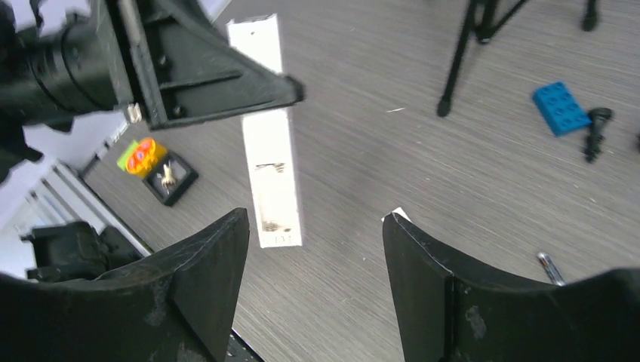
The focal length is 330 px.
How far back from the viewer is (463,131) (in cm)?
43.0

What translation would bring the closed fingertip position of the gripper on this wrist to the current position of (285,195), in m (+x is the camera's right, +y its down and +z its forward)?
(-0.022, -0.008, 0.073)

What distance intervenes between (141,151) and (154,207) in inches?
3.76

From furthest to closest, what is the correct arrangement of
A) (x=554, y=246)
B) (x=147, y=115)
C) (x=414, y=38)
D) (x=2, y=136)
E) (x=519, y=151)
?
(x=414, y=38) → (x=519, y=151) → (x=554, y=246) → (x=2, y=136) → (x=147, y=115)

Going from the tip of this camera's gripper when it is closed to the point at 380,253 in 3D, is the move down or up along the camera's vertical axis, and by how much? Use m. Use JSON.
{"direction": "down", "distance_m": 0.071}

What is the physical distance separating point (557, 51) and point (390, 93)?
224 millimetres

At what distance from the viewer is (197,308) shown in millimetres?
88

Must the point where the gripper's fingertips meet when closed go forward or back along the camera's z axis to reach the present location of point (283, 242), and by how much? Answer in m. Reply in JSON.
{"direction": "forward", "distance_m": 0.080}

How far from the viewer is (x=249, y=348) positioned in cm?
41.0

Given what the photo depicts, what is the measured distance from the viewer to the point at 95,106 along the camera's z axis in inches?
8.63

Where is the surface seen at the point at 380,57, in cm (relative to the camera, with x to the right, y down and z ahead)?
(9.2, -19.5, 50.8)

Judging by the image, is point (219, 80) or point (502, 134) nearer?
point (219, 80)

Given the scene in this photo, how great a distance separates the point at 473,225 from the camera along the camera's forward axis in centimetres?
38.8

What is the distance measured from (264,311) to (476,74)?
43.3cm

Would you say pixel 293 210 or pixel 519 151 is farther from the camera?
pixel 519 151

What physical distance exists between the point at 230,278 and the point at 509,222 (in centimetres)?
36.1

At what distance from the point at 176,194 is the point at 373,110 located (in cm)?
33.1

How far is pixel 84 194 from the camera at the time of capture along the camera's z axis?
57.9 cm

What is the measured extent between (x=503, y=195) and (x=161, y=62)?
38.1 centimetres

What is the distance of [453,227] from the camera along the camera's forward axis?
393 mm

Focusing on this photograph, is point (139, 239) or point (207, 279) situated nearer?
point (207, 279)

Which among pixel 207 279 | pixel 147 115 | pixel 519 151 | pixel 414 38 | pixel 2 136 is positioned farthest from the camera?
pixel 414 38

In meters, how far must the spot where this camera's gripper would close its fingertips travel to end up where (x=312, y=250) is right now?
0.29

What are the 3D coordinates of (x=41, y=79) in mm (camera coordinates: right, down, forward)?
(-178, -65, 205)

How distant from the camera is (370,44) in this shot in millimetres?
522

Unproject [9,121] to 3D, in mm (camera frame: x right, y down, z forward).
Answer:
(-214, -42, 221)

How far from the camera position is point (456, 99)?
44.8cm
